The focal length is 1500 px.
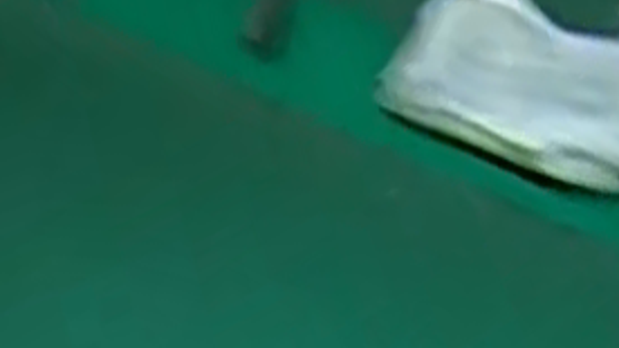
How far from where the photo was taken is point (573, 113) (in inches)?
22.92

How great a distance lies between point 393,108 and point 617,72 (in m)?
0.09

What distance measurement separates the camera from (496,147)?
0.57m

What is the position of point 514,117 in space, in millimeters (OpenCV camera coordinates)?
(77, -21, 581)

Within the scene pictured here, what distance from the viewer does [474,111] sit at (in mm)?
581

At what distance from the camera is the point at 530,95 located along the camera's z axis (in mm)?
583

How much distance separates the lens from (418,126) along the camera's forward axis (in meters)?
0.58

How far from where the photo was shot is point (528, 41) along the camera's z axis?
0.59m

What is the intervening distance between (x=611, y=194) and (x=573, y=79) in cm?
5.4

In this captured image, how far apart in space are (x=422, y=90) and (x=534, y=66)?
0.04m

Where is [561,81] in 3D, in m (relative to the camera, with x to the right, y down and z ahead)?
(0.096, -0.035, 0.585)

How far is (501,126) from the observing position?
580 mm

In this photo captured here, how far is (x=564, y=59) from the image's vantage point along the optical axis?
589mm

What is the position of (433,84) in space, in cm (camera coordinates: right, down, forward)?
(4.7, -3.4, 58.2)

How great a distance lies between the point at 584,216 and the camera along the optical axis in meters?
0.54
